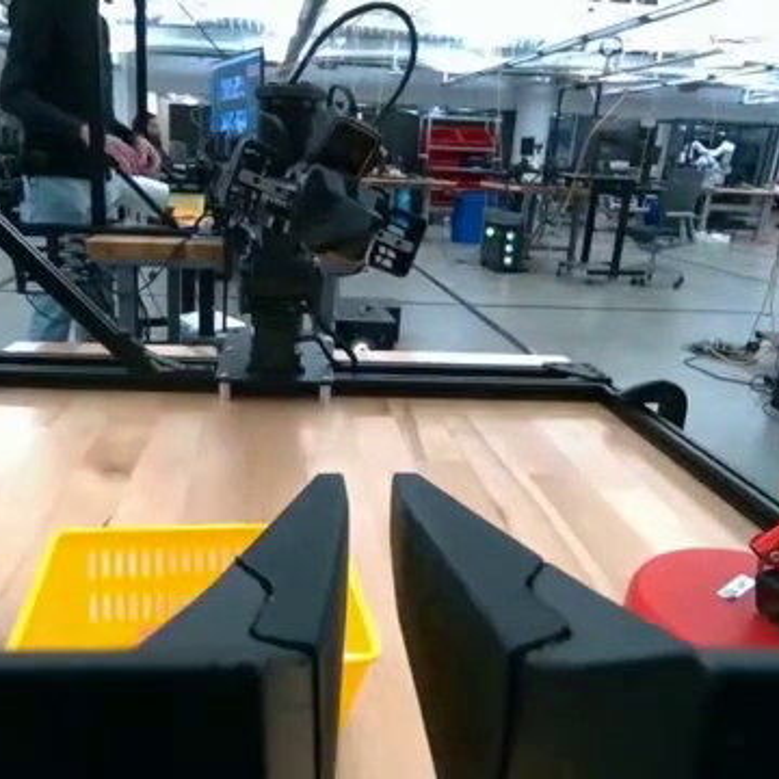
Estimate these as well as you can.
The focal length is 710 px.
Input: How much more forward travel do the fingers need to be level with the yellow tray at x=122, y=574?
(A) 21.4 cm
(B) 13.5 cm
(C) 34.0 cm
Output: A
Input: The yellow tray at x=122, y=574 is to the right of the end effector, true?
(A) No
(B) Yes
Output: A
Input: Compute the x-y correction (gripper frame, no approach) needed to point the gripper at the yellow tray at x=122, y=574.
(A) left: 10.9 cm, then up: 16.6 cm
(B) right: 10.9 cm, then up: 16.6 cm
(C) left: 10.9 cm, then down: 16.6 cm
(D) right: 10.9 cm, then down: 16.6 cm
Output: C
